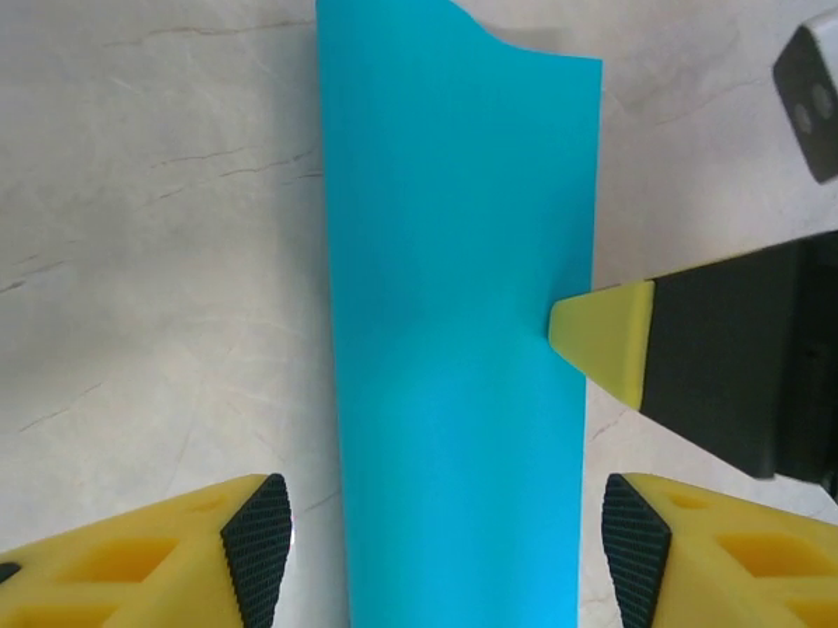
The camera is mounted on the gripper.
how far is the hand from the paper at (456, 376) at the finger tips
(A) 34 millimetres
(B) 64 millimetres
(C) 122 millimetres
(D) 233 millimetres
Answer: B
